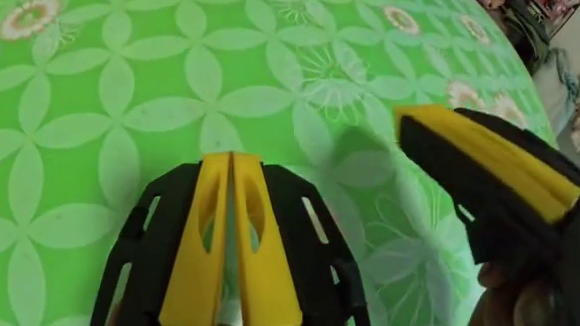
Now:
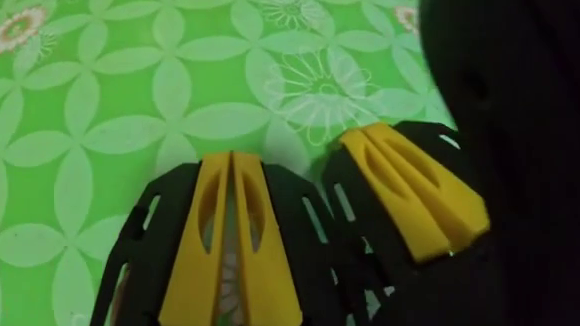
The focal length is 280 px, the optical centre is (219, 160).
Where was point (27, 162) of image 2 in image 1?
[63, 144]
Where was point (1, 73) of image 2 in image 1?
[19, 59]
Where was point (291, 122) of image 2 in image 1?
[312, 103]
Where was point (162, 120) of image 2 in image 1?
[200, 101]
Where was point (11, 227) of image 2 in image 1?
[52, 209]
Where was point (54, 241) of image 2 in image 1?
[105, 219]
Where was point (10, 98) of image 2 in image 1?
[33, 83]
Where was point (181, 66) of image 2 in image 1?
[209, 54]
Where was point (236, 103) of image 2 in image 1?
[264, 87]
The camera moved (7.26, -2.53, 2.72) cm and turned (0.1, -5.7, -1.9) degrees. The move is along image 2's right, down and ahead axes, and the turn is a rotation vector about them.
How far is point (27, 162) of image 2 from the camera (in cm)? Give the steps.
In image 1: (63, 144)
Lens distortion: too large to triangulate
Estimated depth ≈ 27.2 cm
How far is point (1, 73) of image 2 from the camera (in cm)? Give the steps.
In image 1: (19, 59)
Lens distortion: too large to triangulate
Estimated depth ≈ 33.0 cm
